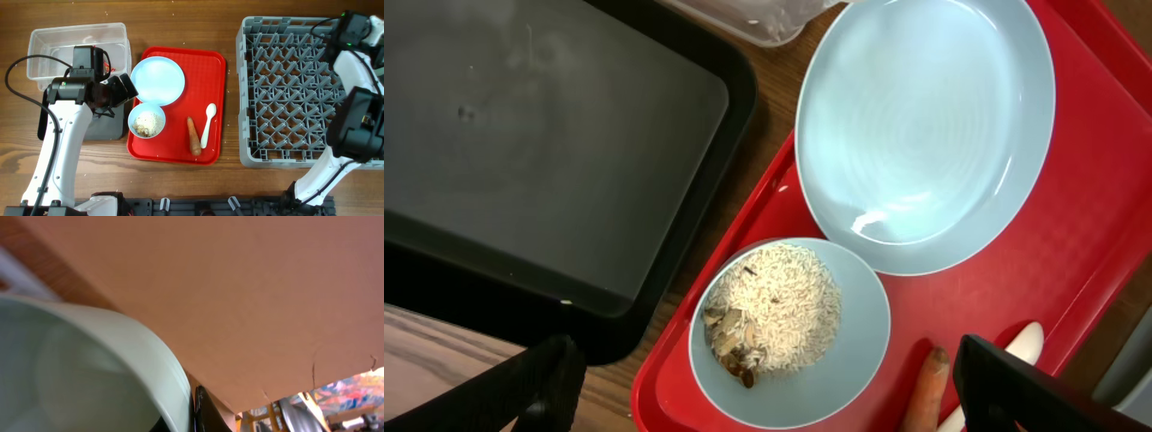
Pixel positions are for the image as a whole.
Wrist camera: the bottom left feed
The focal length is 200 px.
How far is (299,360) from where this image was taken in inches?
16.10

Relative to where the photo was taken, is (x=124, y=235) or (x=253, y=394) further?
(x=253, y=394)

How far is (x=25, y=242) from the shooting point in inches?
10.89

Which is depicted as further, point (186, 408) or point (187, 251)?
point (187, 251)

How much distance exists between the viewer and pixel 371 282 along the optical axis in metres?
0.297

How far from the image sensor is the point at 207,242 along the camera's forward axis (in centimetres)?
27.1

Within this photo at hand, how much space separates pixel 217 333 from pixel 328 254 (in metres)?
0.209

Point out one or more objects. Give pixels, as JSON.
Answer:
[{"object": "pale green bowl", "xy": [90, 372]}]

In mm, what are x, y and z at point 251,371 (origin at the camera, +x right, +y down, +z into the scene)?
(139, 109, 439)

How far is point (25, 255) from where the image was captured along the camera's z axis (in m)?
0.269

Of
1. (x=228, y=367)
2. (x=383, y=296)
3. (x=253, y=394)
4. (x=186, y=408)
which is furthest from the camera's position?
(x=253, y=394)

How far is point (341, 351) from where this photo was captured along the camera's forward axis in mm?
391

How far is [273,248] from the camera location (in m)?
0.270

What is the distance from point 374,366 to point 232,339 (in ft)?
1.067

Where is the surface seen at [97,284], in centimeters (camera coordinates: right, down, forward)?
(-15.6, -6.6, 32.6)

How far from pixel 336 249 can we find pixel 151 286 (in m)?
0.276

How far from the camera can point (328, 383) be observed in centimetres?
45.8

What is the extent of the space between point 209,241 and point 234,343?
0.202 meters
